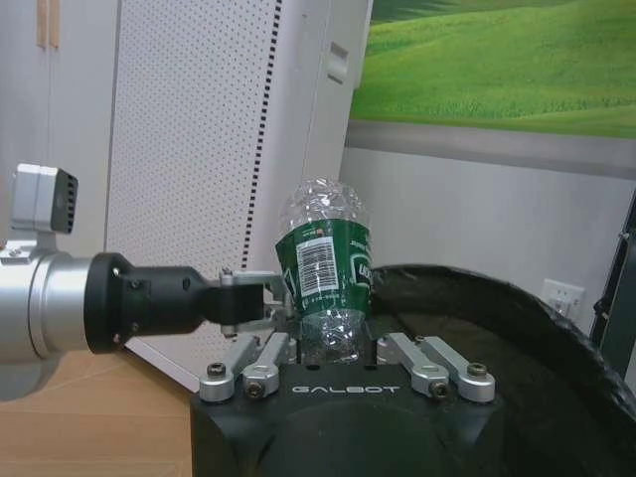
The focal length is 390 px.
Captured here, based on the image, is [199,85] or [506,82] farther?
[506,82]

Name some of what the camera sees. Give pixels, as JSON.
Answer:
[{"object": "bottle", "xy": [323, 262]}]

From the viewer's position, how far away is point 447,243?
1081 millimetres

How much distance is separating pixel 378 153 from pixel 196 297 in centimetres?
100.8

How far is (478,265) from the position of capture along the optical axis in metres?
1.035

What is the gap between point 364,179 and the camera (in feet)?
3.980

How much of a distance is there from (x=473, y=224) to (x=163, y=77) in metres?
0.856

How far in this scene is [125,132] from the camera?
998 mm

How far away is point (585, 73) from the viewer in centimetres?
87.8

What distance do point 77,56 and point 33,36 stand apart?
0.318 metres

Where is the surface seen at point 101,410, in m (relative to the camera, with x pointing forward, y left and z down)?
(0.884, 0.484, 0.388)

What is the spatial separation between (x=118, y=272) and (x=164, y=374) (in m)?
0.922

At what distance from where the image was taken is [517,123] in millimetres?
963

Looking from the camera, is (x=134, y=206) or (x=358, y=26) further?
(x=134, y=206)

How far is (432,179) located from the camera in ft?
3.584

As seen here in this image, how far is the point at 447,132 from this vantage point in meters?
1.060

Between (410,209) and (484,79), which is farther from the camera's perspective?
(410,209)

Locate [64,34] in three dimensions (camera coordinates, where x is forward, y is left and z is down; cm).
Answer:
(121.0, 78.0, -64.9)
